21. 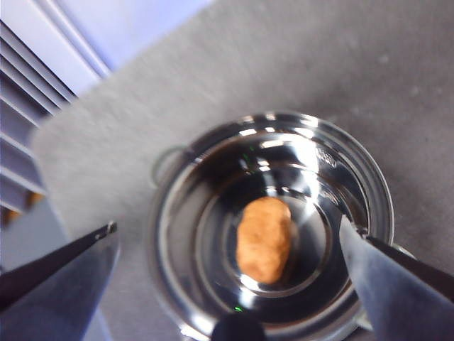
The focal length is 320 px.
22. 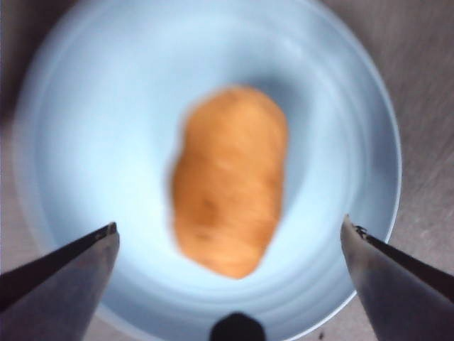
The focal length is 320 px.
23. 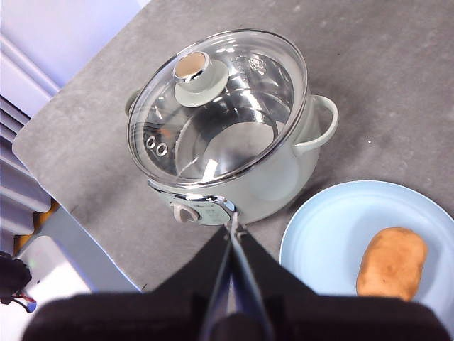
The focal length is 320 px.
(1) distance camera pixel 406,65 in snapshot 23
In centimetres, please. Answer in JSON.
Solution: {"value_cm": 49.4}
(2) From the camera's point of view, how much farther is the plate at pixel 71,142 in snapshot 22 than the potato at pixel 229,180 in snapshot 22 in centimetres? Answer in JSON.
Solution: {"value_cm": 4.4}
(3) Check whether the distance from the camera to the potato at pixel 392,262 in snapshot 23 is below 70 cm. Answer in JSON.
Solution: {"value": true}
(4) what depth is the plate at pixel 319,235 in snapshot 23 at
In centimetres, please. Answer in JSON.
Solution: {"value_cm": 40.2}
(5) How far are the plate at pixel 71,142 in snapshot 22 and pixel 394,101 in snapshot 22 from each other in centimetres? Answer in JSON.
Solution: {"value_cm": 19.0}
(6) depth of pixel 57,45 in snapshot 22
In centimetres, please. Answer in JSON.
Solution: {"value_cm": 17.1}
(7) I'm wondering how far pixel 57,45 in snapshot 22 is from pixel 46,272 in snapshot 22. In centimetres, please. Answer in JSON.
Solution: {"value_cm": 13.3}
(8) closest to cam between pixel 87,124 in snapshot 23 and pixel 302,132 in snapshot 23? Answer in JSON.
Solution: {"value": "pixel 302,132 in snapshot 23"}
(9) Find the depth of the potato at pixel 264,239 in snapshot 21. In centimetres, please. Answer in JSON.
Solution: {"value_cm": 32.5}
